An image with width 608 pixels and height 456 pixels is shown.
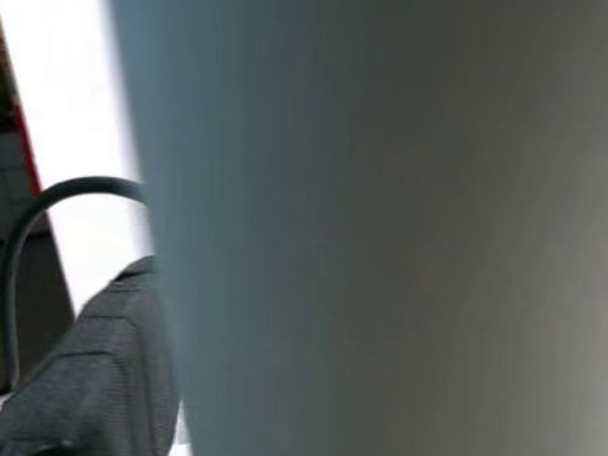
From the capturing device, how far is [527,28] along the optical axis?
0.045 m

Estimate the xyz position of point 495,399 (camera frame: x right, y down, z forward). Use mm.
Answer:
(19, 17, 56)

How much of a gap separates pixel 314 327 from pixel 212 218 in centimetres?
1.5

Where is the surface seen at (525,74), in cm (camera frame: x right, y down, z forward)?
(1.9, -1.3, 4.6)

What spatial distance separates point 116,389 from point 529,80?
55 millimetres

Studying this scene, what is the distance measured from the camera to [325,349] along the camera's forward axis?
0.056 metres

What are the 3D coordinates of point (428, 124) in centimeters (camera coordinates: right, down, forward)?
(1.0, -0.9, 4.6)

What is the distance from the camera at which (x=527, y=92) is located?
4.7 cm

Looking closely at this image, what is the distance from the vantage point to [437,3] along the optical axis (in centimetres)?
4.4

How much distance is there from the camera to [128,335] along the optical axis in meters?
0.073

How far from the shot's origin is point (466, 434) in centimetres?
5.8

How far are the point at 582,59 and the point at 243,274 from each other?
37mm

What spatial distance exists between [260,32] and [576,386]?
1.86 inches

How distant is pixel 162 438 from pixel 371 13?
2.52 inches

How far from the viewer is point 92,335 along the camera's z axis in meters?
0.073

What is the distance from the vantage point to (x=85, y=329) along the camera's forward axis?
0.074 meters

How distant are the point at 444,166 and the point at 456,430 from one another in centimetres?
2.8

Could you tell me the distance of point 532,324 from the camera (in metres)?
0.053
